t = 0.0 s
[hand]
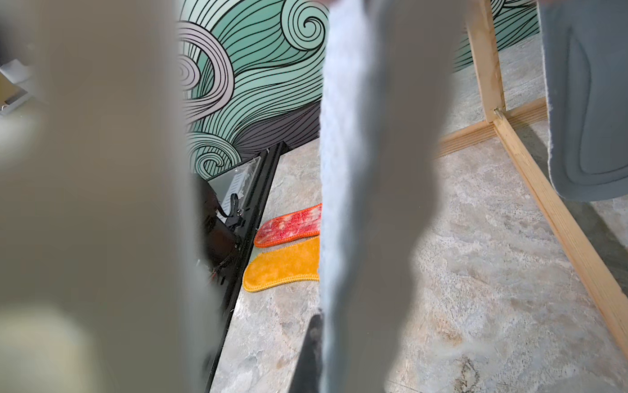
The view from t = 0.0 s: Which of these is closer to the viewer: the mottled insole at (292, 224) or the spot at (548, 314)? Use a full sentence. Out of the mottled insole at (292, 224) and the spot at (548, 314), closest to the camera is the spot at (548, 314).
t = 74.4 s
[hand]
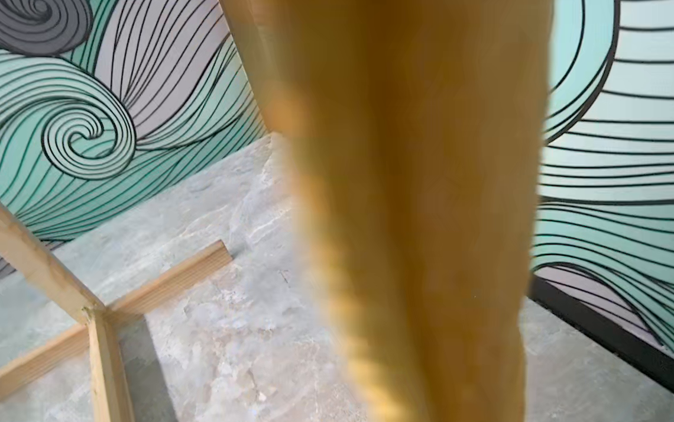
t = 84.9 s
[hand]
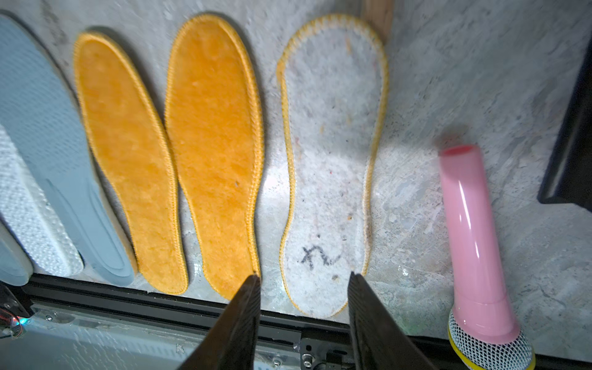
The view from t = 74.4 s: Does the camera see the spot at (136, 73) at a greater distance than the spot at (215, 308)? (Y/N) Y
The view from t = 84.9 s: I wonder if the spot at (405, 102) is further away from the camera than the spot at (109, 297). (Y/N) N
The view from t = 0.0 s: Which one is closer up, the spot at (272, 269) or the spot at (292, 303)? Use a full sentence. In the depth comparison of the spot at (272, 269) and the spot at (292, 303), the closer one is the spot at (292, 303).
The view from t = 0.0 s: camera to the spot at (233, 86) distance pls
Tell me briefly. The spot at (233, 86) sits 68.9 centimeters from the camera.
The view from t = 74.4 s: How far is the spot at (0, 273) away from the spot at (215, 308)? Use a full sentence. Measured in 3D, the distance from the spot at (0, 273) to the spot at (215, 308) is 38.8 centimeters.
